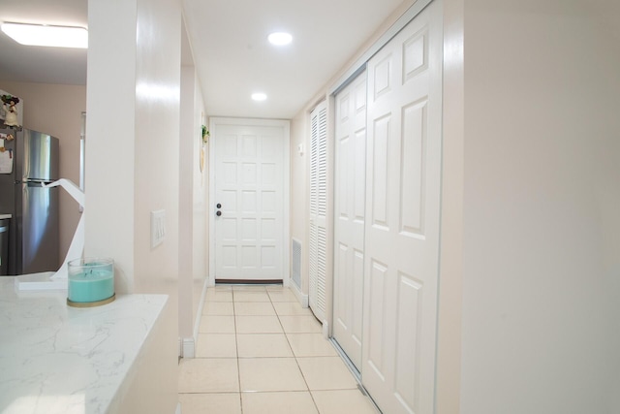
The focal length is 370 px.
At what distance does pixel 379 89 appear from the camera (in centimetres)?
219

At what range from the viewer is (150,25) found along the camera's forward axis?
4.12 feet

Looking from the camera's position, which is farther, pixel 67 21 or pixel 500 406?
pixel 67 21

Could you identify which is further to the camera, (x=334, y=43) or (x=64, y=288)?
(x=334, y=43)

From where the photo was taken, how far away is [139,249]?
1167 millimetres

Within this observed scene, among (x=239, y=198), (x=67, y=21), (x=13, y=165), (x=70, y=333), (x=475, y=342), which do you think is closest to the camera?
(x=70, y=333)

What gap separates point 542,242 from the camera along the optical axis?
139 cm

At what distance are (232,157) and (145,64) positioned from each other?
3.94 metres

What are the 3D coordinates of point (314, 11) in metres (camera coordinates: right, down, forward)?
(0.02, -1.07, 2.05)

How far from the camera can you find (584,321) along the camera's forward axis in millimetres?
1431

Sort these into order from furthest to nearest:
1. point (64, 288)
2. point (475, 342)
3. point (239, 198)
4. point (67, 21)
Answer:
point (239, 198) → point (67, 21) → point (475, 342) → point (64, 288)

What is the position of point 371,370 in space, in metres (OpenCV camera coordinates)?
(0.37, 1.00, 2.28)

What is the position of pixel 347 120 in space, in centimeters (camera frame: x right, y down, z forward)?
(29, -66, 288)

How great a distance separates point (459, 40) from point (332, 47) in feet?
4.39

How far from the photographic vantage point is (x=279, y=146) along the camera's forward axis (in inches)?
205

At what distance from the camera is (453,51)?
142cm

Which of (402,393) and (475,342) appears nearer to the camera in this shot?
(475,342)

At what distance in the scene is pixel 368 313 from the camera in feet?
7.73

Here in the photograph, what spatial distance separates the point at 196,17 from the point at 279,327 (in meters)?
2.66

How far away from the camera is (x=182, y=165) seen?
2.76 meters

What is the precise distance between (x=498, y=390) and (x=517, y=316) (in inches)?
10.9

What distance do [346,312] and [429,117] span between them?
5.79ft

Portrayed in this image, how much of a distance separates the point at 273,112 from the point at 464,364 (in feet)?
12.9
